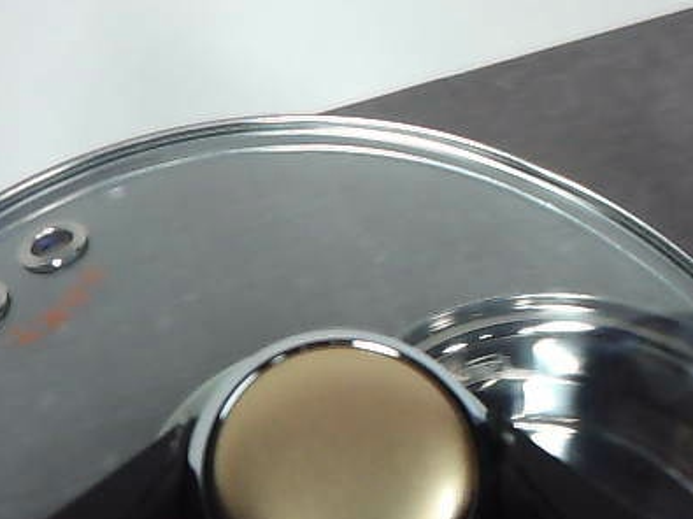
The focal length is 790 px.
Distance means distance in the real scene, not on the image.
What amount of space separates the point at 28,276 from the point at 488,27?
73.0 cm

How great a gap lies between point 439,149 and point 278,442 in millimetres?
121

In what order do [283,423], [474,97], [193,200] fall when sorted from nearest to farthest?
[283,423] < [193,200] < [474,97]

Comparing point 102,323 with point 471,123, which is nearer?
point 102,323

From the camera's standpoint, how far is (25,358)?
0.17 m

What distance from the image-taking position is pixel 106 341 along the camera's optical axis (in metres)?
0.17

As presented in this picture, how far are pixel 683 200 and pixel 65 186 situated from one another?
606 millimetres

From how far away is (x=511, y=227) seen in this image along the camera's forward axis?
0.19 m

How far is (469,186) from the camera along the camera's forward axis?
203mm

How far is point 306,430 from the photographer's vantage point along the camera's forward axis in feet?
0.36

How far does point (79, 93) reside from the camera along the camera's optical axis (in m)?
0.74

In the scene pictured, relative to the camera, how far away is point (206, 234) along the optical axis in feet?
0.63

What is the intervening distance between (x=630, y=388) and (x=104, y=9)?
0.65 meters

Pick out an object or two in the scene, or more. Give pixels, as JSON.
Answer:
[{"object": "glass lid", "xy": [295, 227]}]

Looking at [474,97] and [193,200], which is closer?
[193,200]

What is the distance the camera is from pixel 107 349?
0.17m

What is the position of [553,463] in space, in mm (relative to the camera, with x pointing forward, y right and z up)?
(109, 28, -28)

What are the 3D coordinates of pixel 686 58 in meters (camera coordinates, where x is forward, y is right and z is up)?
(0.855, 0.360, 0.212)
